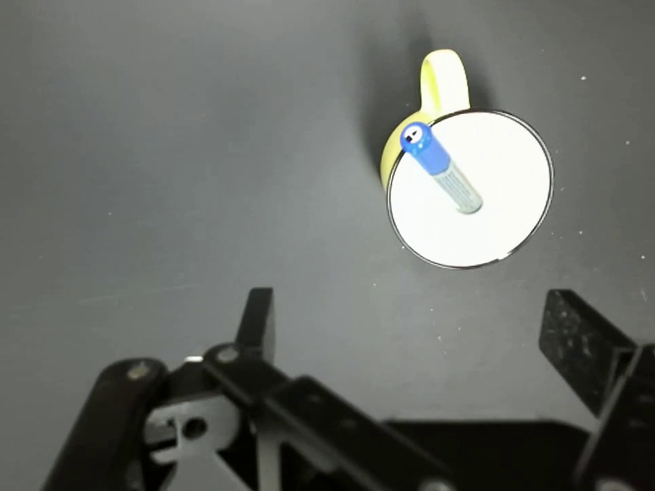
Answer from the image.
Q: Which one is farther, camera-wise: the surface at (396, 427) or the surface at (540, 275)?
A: The surface at (540, 275).
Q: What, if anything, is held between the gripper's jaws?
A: Nothing is held; the jaws are open and empty.
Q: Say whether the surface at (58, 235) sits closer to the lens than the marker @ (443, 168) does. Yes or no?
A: No.
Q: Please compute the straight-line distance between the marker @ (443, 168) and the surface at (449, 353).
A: Approx. 209 mm.
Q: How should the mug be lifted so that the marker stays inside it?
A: Keep it upright
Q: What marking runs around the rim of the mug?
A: A thin dark line runs around the rim.
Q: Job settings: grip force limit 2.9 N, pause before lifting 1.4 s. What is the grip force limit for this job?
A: The grip force limit is 2.9 N.
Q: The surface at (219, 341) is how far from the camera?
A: Approx. 427 mm.
